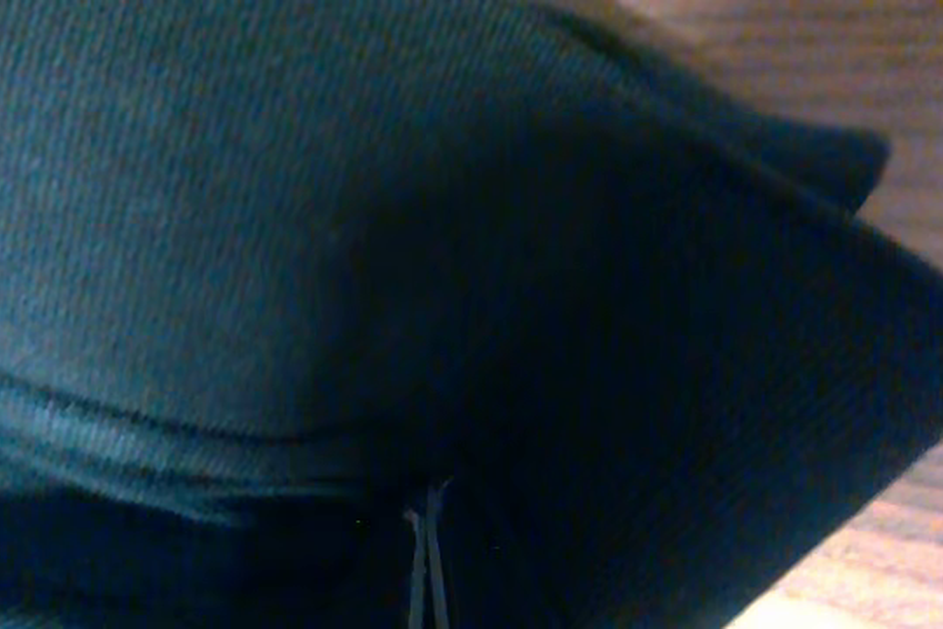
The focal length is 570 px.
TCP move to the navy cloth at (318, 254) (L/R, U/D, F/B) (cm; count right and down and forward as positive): -1.7, -4.1, 1.7
